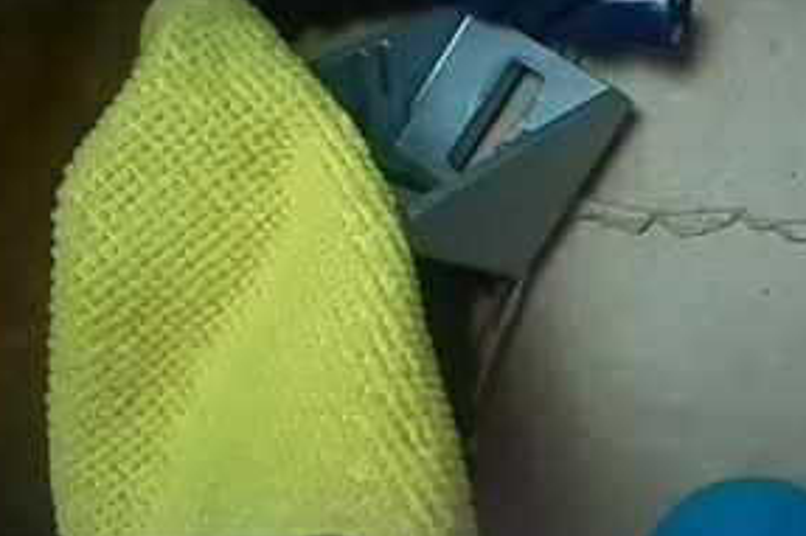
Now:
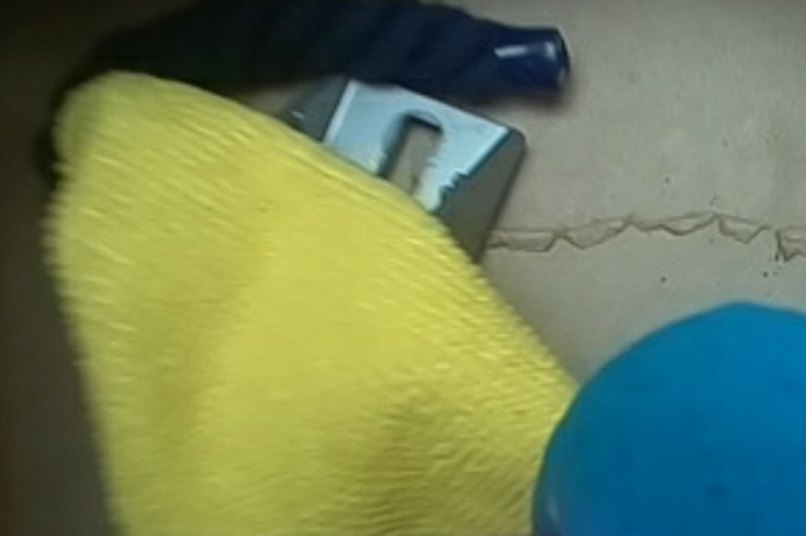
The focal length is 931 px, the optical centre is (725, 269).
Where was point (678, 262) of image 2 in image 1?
[786, 276]
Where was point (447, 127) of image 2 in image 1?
[548, 78]
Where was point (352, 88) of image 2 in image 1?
[466, 22]
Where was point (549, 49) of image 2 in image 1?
[661, 0]
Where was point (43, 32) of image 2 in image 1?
out of view
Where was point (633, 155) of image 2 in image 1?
[758, 141]
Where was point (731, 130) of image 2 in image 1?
out of view
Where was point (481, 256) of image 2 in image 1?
[566, 230]
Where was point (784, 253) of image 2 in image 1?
out of view
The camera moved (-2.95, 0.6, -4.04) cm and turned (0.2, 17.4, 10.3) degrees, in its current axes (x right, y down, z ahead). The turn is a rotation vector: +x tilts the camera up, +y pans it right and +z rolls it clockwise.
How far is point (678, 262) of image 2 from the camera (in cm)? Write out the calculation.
In image 1: (786, 276)
Lens distortion: small
Corrected for the turn = (786, 276) rotated by (-0.2, -17.4, -10.3) degrees = (501, 294)
Disparity in x = 501 - 678 = -177 px
Pixels from centre = 501 - 725 = -224 px
Depth = (focal length · move right - pixels from centre · move ahead) / disparity = (931 · (-2.95) - (-224) · (-4.04)) / (-177) = (-2746.45 - 904.96) / (-177) = -3651.41 / (-177) = 20.6 cm
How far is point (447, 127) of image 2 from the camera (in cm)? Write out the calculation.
In image 1: (548, 78)
Lens distortion: small
Corrected for the turn = (548, 78) rotated by (-0.2, -17.4, -10.3) degrees = (191, 125)
Disparity in x = 191 - 447 = -256 px
Pixels from centre = 191 - 725 = -534 px
Depth = (focal length · move right - pixels from centre · move ahead) / disparity = (931 · (-2.95) - (-534) · (-4.04)) / (-256) = (-2746.45 - 2157.36) / (-256) = -4903.81 / (-256) = 19.2 cm
